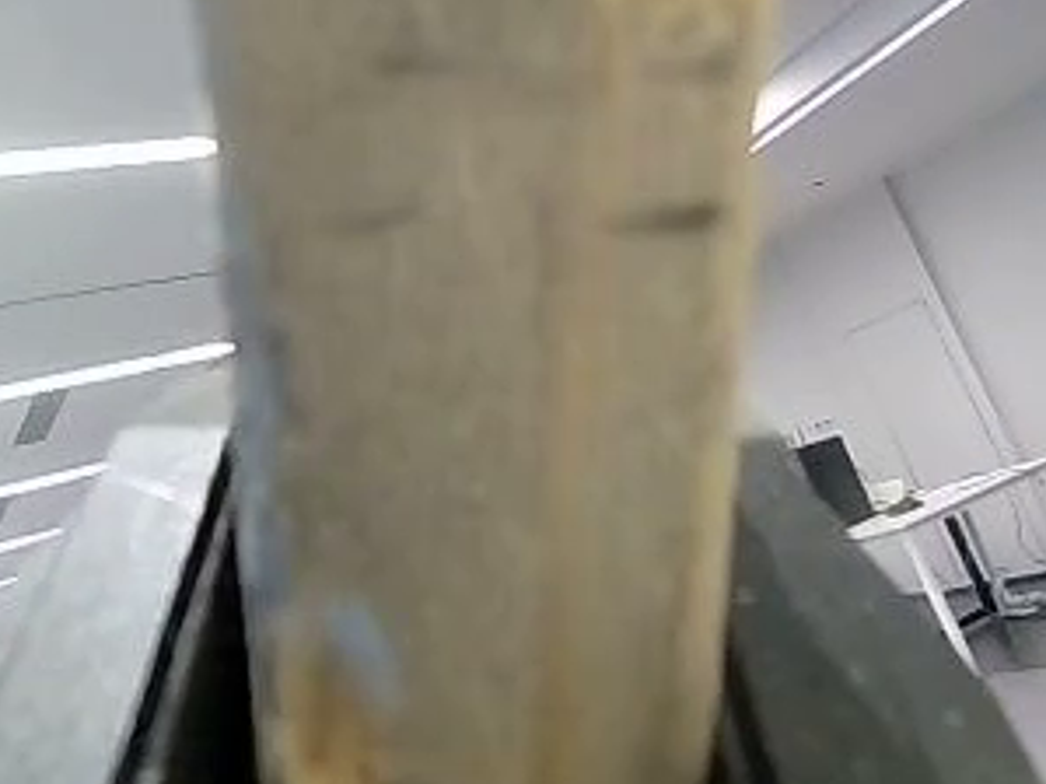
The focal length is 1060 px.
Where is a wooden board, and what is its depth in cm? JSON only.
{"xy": [484, 47], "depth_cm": 5.5}
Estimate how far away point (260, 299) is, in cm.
5.9
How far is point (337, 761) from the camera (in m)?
0.063
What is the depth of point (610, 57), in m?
0.055
